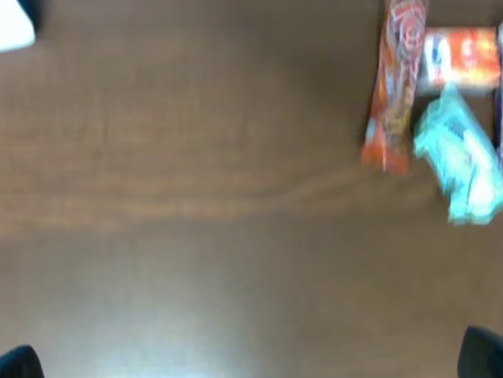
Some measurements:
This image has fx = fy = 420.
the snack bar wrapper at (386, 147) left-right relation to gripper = right
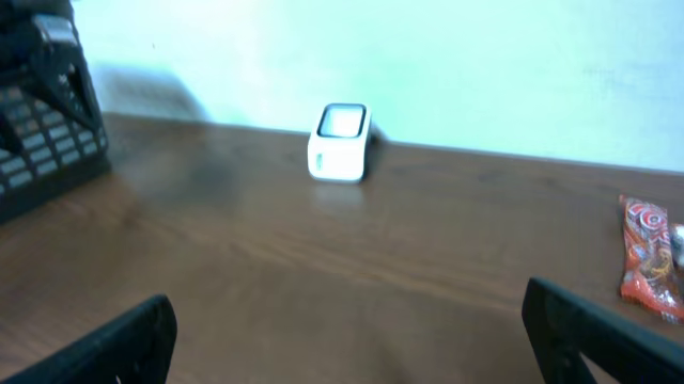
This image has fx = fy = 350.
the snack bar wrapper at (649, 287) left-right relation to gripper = right
